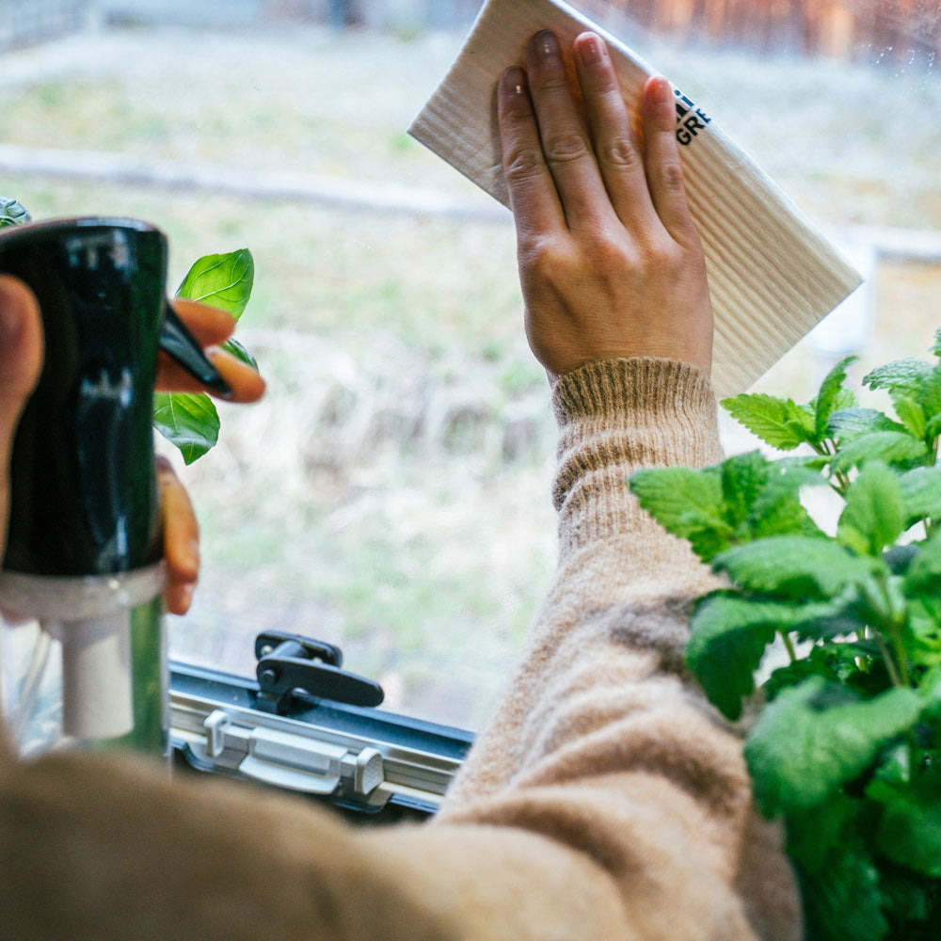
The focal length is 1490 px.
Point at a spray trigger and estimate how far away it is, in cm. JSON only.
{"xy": [189, 352], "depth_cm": 58.2}
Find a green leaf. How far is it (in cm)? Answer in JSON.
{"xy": [821, 741], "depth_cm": 52.4}
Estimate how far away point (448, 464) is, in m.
1.114
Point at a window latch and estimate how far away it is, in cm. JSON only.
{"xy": [307, 674], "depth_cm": 85.9}
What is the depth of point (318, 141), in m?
1.021
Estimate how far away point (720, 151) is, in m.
0.749
